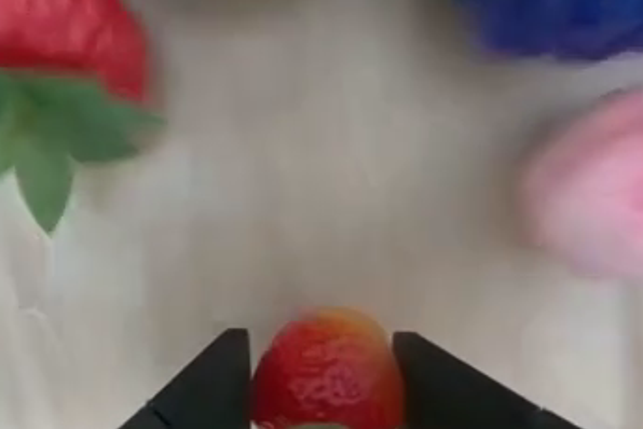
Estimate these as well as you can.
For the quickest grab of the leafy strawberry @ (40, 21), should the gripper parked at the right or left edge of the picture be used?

Left.

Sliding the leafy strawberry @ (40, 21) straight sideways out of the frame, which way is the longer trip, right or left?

Right.

